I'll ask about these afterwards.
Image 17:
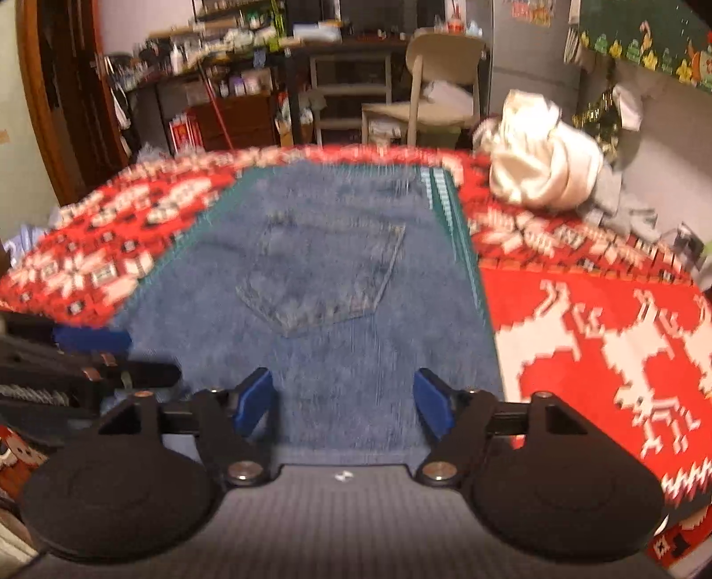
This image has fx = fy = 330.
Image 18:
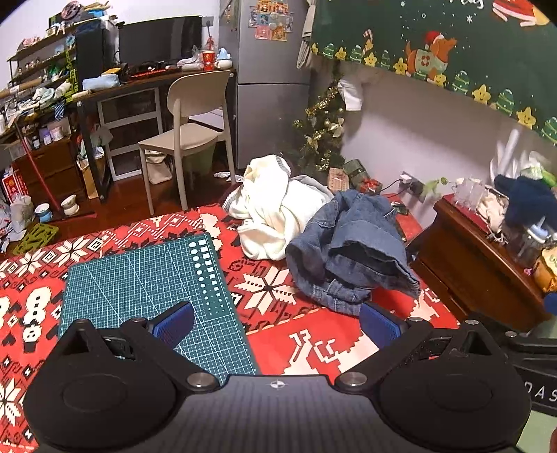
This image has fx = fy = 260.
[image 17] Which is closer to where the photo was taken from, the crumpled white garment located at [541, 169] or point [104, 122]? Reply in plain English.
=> The crumpled white garment located at [541, 169] sits closer.
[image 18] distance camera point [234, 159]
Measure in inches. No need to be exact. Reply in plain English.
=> 67 inches from the camera.
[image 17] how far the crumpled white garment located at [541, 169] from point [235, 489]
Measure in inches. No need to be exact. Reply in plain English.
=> 15 inches
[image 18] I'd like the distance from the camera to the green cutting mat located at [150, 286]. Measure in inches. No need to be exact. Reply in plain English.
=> The green cutting mat located at [150, 286] sits about 15 inches away.
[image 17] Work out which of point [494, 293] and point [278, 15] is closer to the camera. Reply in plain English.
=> Point [494, 293], I think.
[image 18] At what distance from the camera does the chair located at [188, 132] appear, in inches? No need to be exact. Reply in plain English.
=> Close to 45 inches.
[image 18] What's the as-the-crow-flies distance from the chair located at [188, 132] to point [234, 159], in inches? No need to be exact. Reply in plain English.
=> I'd say 22 inches.
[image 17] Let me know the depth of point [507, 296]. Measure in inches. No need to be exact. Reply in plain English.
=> 9 inches, roughly.
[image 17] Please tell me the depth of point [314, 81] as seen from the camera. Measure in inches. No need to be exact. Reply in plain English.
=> Maybe 64 inches.
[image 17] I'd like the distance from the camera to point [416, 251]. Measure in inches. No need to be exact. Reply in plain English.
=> 10 inches from the camera.
